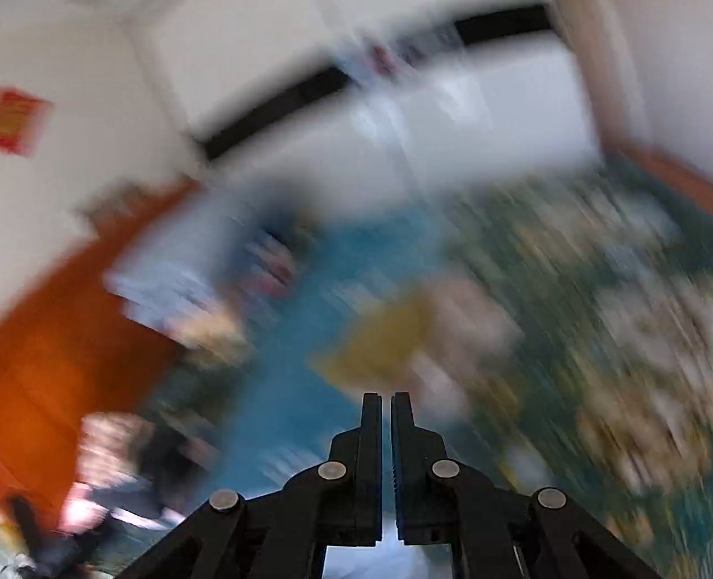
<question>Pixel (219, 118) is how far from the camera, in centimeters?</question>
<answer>About 167.1 centimeters</answer>
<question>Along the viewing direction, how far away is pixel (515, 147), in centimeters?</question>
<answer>About 144.8 centimeters</answer>
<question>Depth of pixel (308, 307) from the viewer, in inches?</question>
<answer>About 46.0 inches</answer>
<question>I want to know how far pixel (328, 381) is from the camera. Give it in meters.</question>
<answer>About 0.791 meters</answer>
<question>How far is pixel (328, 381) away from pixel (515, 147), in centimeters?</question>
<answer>About 140.2 centimeters</answer>
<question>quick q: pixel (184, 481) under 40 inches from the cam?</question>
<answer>Yes</answer>
